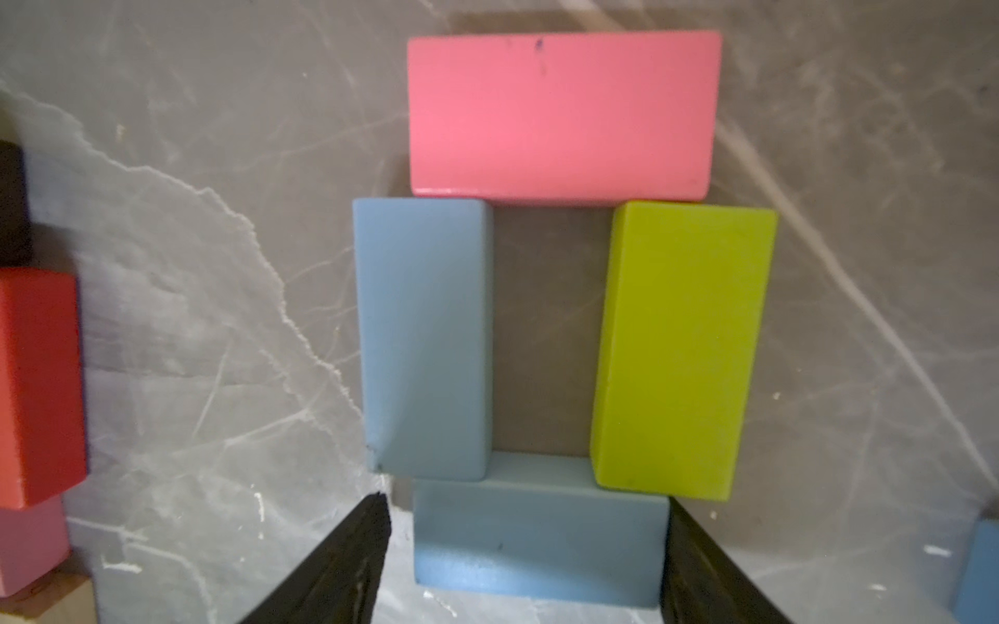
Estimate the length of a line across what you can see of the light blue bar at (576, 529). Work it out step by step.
Real size ≈ 6.0 cm
Edge pixels: (413, 515), (665, 537)
Size in the image = √((665 - 413)² + (537 - 515)²) = 253 px
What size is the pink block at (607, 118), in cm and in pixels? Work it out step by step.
Real size ≈ 5.9 cm
Edge pixels: (409, 122), (715, 116)
Size in the image = √((715 - 409)² + (122 - 116)²) = 306 px
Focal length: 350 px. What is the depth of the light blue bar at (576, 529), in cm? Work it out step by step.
Distance from the camera = focal length × real size / size in the image = 350 × 6.0 / 253 = 8.3 cm
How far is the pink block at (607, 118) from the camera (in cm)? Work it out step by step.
Distance from the camera = focal length × real size / size in the image = 350 × 5.9 / 306 = 6.7 cm
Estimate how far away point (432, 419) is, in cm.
8.3
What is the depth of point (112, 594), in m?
0.114
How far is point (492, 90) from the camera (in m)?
0.069
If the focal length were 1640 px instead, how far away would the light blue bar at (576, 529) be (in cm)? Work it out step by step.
Distance from the camera = focal length × real size / size in the image = 1640 × 6.0 / 253 = 38.9 cm
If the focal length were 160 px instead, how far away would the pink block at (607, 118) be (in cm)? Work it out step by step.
Distance from the camera = focal length × real size / size in the image = 160 × 5.9 / 306 = 3.1 cm
